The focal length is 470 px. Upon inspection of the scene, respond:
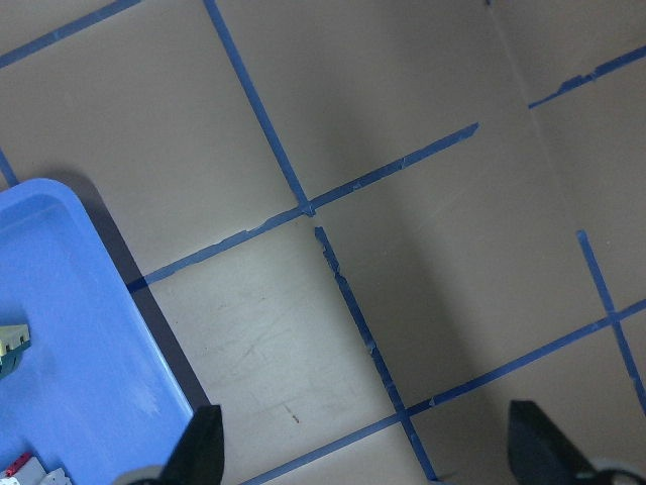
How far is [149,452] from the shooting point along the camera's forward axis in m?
0.48

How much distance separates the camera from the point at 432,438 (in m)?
0.49

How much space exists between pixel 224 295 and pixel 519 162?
1.049 ft

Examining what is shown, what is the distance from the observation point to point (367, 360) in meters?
0.48

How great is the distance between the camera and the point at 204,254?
45.6cm

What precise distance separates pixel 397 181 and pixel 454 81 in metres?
0.11

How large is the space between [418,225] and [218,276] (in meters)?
0.20

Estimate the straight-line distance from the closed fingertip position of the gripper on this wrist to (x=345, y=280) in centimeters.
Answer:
30.7

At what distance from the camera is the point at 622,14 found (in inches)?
17.65

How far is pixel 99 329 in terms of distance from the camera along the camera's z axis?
459mm

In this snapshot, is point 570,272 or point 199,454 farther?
point 570,272

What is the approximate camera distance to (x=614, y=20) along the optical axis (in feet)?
1.47

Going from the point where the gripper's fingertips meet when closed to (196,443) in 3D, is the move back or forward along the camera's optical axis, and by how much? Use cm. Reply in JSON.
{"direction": "back", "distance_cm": 3.9}

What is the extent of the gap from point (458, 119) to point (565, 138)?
0.11 m

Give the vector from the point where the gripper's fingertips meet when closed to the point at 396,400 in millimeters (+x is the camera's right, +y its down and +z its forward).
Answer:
(59, 107, 325)

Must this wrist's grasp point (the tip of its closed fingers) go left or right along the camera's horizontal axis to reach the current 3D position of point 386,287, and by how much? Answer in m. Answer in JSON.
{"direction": "right", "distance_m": 0.047}

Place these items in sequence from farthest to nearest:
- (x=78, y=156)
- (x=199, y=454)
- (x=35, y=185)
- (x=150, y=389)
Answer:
(x=150, y=389) → (x=78, y=156) → (x=35, y=185) → (x=199, y=454)

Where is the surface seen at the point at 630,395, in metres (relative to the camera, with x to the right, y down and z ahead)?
(0.325, 0.165, 0.498)

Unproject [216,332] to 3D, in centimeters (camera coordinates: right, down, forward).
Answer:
(-11.1, 9.1, 46.7)

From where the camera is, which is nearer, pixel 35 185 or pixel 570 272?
pixel 35 185

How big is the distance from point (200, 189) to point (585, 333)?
1.379 feet

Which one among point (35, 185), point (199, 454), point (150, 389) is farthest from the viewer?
point (150, 389)

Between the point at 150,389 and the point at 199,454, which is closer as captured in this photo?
the point at 199,454

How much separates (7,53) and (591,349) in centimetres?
64.2

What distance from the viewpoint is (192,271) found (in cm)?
45.8

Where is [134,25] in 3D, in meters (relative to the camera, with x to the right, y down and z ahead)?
(-0.177, -0.198, 0.428)

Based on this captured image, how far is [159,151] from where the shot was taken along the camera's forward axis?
44.2cm
